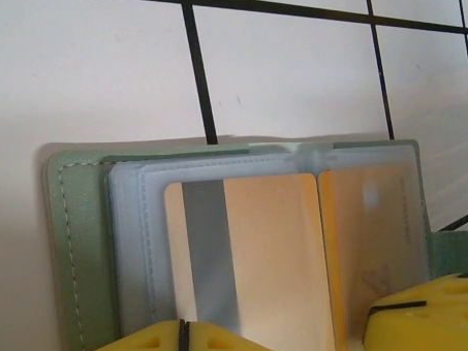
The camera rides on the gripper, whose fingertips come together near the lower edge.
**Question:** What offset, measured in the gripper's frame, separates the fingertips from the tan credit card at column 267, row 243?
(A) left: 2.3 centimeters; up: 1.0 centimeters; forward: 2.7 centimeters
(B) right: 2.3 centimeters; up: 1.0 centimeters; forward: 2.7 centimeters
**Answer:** B

